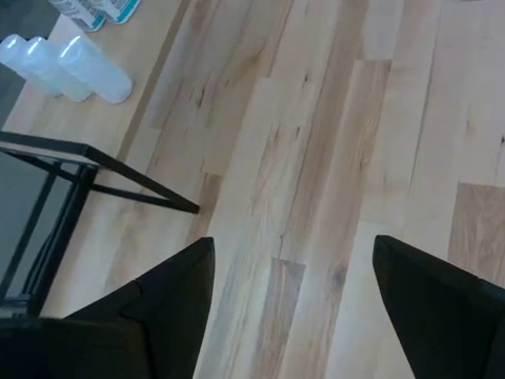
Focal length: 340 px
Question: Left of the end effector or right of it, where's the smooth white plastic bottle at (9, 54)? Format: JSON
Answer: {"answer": "left"}

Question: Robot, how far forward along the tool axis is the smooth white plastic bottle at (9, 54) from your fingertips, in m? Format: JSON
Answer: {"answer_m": 0.255}

